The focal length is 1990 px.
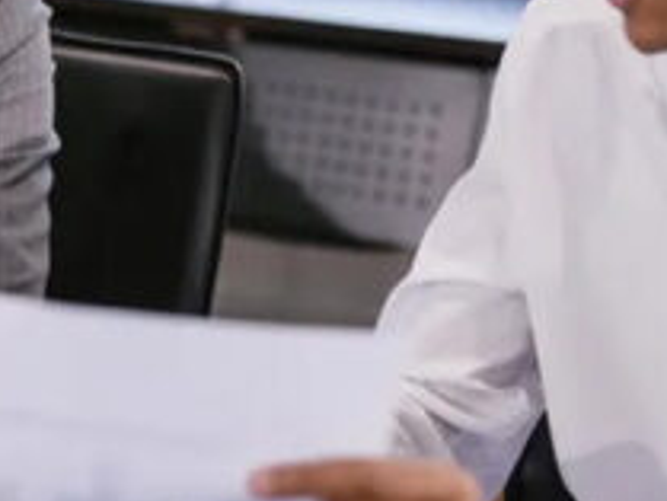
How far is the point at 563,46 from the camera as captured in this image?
1.26 m

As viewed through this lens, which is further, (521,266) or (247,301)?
(247,301)

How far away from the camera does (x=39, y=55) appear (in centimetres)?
152

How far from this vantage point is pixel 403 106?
3.01 metres

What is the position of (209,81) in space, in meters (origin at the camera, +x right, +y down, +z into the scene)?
(-0.09, -0.13, 1.50)

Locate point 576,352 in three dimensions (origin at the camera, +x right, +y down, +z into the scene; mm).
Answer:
(146, 61, 1247)

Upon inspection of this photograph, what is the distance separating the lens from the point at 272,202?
10.7 feet

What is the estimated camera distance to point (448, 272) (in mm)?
1298

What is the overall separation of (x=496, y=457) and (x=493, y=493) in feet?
0.47

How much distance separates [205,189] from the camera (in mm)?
1503

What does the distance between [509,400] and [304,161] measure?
191 centimetres

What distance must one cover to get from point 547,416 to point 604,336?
0.08 metres

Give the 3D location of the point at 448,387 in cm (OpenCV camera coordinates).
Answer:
(7, 9, 127)

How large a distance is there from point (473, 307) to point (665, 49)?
10.6 inches

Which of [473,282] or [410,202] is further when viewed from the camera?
[410,202]

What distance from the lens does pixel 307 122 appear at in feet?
10.3

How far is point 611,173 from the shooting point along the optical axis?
1.22 meters

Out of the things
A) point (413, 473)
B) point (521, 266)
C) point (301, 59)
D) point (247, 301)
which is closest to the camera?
point (413, 473)

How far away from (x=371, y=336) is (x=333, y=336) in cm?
2

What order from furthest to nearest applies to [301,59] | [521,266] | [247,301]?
[247,301], [301,59], [521,266]

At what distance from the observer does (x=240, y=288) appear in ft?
12.5

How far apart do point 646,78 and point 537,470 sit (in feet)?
0.99
